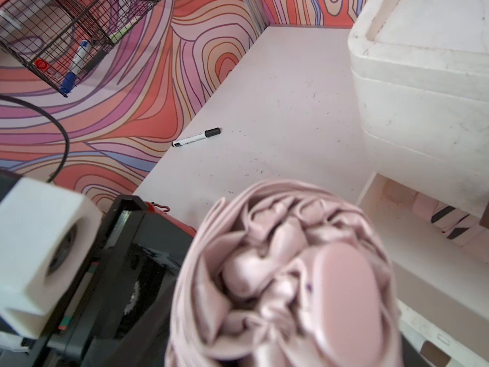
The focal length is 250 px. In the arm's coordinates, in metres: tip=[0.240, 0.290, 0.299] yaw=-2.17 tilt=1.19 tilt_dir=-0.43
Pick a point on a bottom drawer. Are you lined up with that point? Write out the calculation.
Bottom drawer: at (461, 274)
Spot straight below the gripper: (357, 346)
Error right in the picture ≈ 0.134 m
Error up in the picture ≈ 0.061 m
Picture right, in the arm's axes = (cos(yaw), sin(yaw)) = (cos(-2.17), sin(-2.17)) = (-0.564, -0.826)
Picture up, in the arm's axes = (-sin(yaw), cos(yaw)) = (0.826, -0.564)
Move = error right × picture right + error up × picture up = 0.134 × (-0.564, -0.826) + 0.061 × (0.826, -0.564) = (-0.025, -0.145) m
Goal = tip + move = (0.240, 0.290) + (-0.025, -0.145) = (0.215, 0.145) m
Distance to move = √((-0.025)² + (-0.145)²) = 0.147 m
Lined up (within 0.02 m)? 0.147 ≥ 0.02, so no
